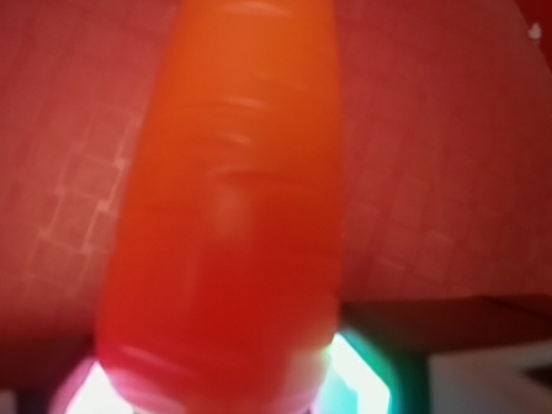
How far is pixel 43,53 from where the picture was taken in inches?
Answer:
3.1 inches from the camera.
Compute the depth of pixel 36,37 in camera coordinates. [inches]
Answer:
That's 3.1 inches.
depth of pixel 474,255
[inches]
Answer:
Close to 3.6 inches.
